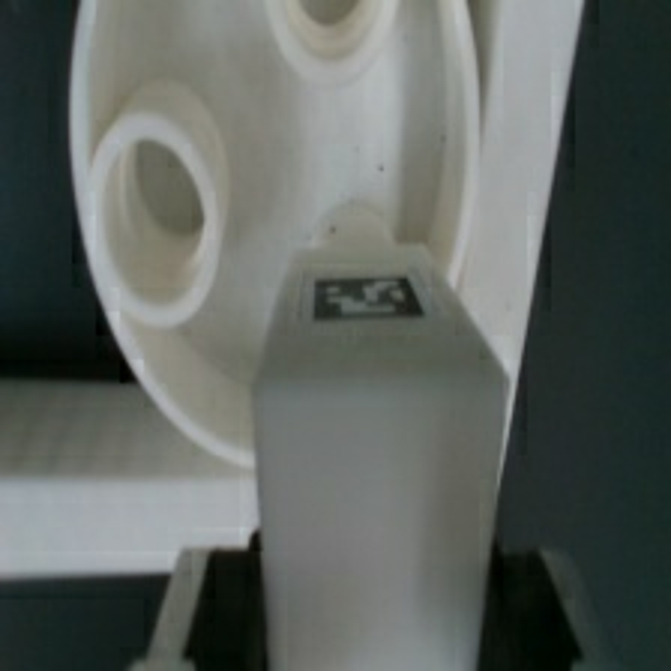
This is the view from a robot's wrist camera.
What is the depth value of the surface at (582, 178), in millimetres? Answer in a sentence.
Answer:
From where the picture was taken, the surface at (582, 178) is about 158 mm away.
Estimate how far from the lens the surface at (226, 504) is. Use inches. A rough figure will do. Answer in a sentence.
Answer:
In this image, the depth of the surface at (226, 504) is roughly 6 in.
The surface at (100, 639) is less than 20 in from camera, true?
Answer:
Yes.
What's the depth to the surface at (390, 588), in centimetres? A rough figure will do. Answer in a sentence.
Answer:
From where the picture was taken, the surface at (390, 588) is about 7 cm away.
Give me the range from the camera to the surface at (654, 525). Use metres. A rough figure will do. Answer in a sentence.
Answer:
The surface at (654, 525) sits 0.20 m from the camera.
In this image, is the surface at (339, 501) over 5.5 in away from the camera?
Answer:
No.
